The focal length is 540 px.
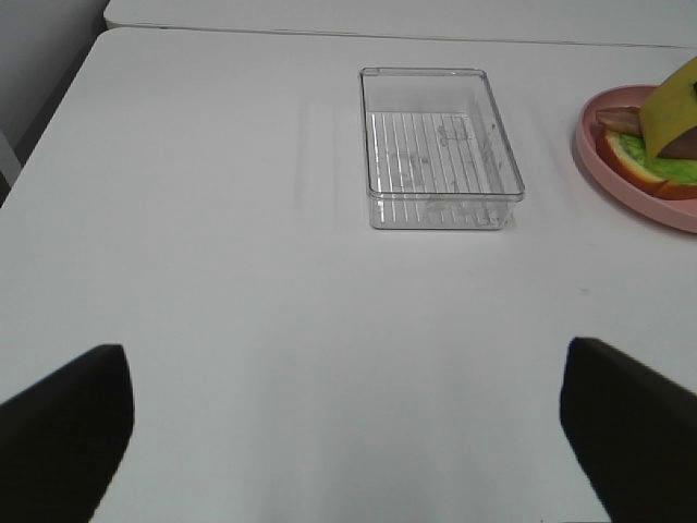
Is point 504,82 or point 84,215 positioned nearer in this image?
point 84,215

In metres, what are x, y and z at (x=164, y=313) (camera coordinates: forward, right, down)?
(0.411, -0.138, 0.057)

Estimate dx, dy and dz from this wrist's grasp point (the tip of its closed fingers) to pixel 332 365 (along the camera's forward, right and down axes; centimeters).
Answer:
(26.6, -1.0, 6.0)

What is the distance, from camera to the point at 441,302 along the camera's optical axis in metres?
0.43

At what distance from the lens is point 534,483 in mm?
339

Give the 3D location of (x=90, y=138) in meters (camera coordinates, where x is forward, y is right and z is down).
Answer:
(0.542, -0.255, -0.099)

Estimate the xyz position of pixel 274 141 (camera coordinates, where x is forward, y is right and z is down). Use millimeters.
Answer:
(551, -73, -99)

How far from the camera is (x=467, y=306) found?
42.5 centimetres

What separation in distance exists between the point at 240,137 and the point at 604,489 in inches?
19.57

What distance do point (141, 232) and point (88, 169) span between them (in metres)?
0.10

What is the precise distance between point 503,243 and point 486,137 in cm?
12.7

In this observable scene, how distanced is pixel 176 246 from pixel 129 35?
0.36 metres

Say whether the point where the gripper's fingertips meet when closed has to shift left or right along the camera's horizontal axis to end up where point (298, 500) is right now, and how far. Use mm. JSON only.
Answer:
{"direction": "left", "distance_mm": 29}

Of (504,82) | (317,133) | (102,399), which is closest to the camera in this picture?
(102,399)

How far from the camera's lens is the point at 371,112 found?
1.944 ft

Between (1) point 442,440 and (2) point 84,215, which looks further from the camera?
(2) point 84,215

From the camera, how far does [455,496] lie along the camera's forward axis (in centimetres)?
33.2

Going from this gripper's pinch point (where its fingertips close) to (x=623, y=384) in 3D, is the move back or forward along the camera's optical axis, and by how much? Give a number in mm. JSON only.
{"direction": "back", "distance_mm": 22}

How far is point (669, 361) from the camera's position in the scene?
1.313 ft

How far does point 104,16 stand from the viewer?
704mm

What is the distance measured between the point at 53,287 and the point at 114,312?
0.187 ft

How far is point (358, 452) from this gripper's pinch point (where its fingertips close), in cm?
25.0

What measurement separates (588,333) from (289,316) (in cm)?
22.9

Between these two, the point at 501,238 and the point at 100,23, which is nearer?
the point at 501,238

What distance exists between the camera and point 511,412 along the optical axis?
369mm

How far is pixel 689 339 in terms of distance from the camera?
413 mm

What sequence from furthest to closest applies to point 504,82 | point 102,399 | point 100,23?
point 100,23
point 504,82
point 102,399
